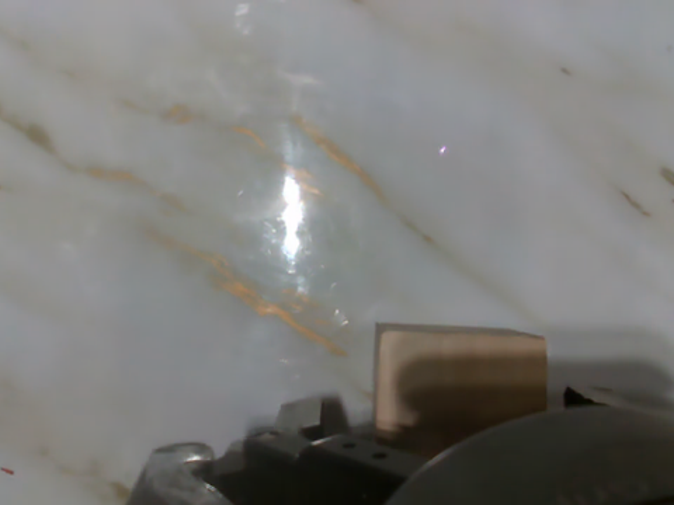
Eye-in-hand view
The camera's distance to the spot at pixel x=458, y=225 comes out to 24 centimeters.
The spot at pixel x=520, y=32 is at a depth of 24 centimeters.
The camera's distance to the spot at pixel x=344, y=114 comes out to 24 centimeters.
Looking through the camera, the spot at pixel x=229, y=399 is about 23 centimeters away.
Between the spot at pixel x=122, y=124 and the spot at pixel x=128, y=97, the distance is 1 centimeter.
